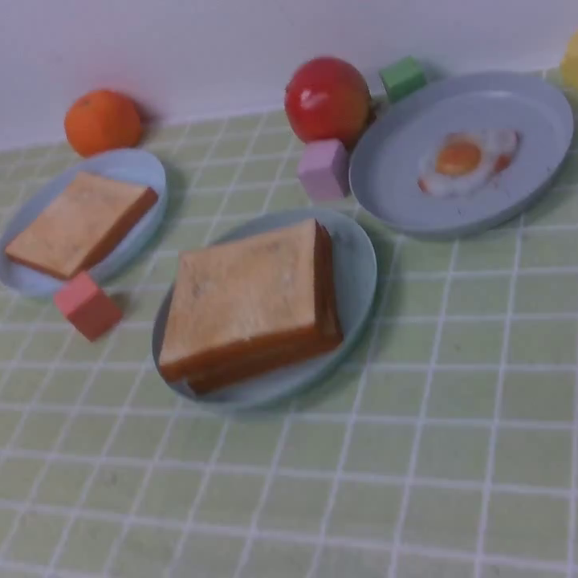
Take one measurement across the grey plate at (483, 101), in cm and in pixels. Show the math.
Actual size ≈ 18.4 cm
Edge pixels: (368, 211), (564, 95)
Size in the image = √((564 - 368)² + (211 - 95)²) = 228 px
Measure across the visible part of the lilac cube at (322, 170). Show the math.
Actual size ≈ 4.2 cm
Edge pixels: (298, 170), (347, 170)
Size in the image = 347 - 298 = 49 px
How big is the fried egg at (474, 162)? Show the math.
Actual size ≈ 7.7 cm
Edge pixels: (419, 168), (512, 159)
Size in the image = √((512 - 419)² + (168 - 159)²) = 93 px
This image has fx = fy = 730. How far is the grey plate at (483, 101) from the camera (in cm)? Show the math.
Distance from the camera = focal length · actual size / size in the image = 730 · 18.4 / 228 = 58.9 cm
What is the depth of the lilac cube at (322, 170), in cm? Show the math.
Distance from the camera = focal length · actual size / size in the image = 730 · 4.2 / 49 = 62.6 cm
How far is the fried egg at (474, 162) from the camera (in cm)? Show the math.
Distance from the camera = focal length · actual size / size in the image = 730 · 7.7 / 93 = 60.4 cm
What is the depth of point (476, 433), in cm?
44.2
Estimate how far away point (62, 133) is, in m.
0.881
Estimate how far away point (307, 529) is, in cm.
43.9
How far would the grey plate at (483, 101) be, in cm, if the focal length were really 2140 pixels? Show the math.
Distance from the camera = focal length · actual size / size in the image = 2140 · 18.4 / 228 = 172.7 cm
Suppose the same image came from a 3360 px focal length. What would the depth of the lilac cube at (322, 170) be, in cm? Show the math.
Distance from the camera = focal length · actual size / size in the image = 3360 · 4.2 / 49 = 288.0 cm
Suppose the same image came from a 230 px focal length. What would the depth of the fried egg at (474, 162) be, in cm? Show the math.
Distance from the camera = focal length · actual size / size in the image = 230 · 7.7 / 93 = 19.0 cm
